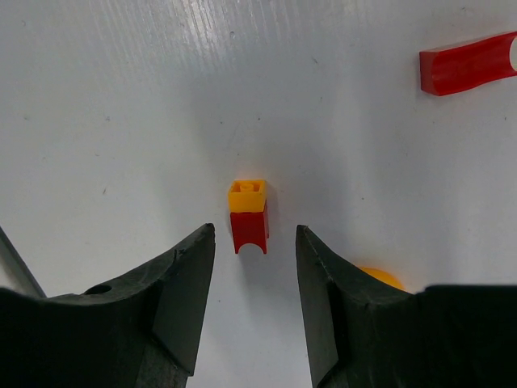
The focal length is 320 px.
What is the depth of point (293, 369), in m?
0.210
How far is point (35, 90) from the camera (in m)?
0.150
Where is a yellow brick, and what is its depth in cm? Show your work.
Location: (246, 194)
Opposite edges: (228, 196), (266, 196)
Size in pixels = 266 - 228 = 38 px
Actual size ≈ 1.7 cm
Distance from the camera = focal length · actual size / size in pixels = 320 · 1.7 / 38 = 14.3 cm
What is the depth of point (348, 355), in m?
0.060
